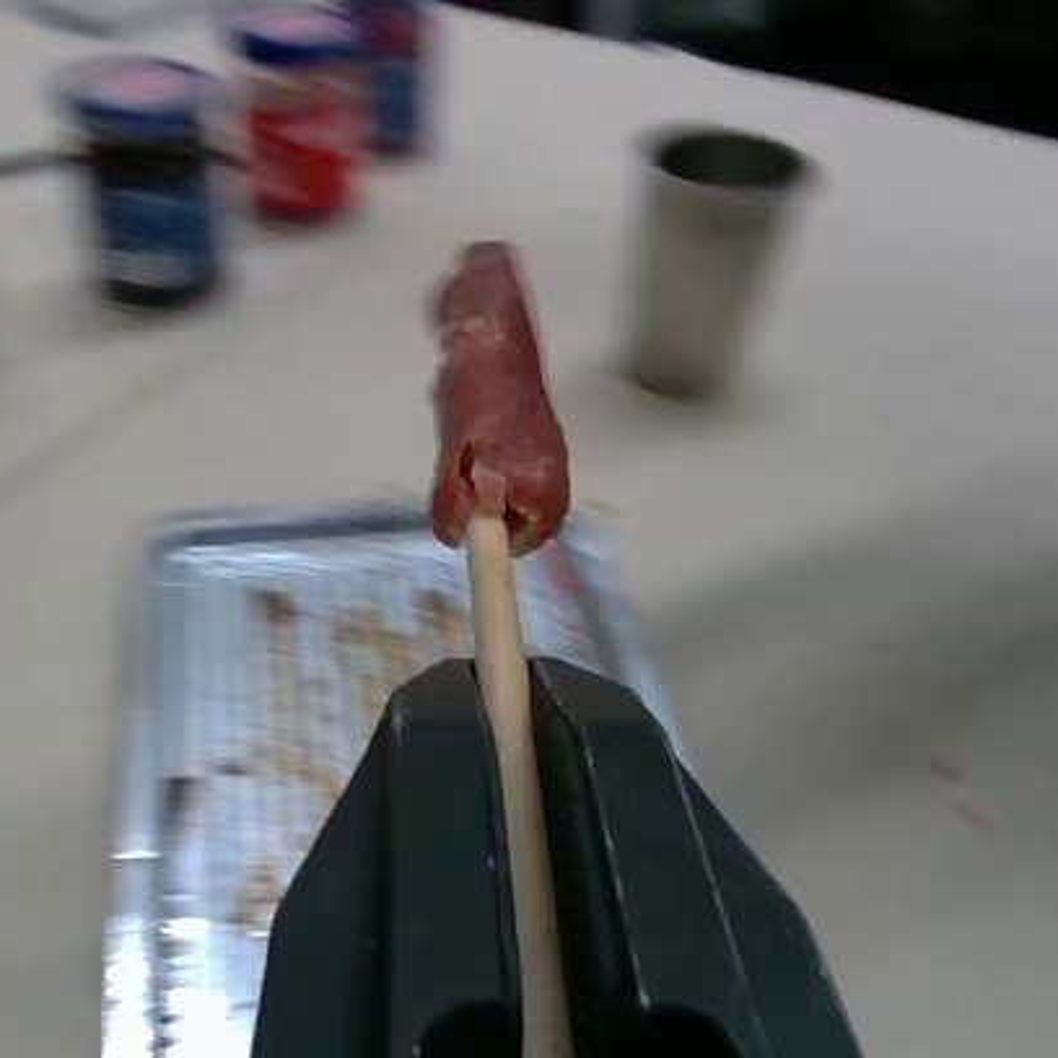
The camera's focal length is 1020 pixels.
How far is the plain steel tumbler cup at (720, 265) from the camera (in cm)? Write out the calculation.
True span: about 4.8 cm
Opposite edges: (633, 255), (769, 271)
Span in the image = sqrt((769 - 633)^2 + (271 - 255)^2) = 137 px
Depth = focal length * true span / span in the image = 1020 * 4.8 / 137 = 35.7 cm
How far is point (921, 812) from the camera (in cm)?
23.8
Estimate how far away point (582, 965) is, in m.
0.07
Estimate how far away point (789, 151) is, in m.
0.35
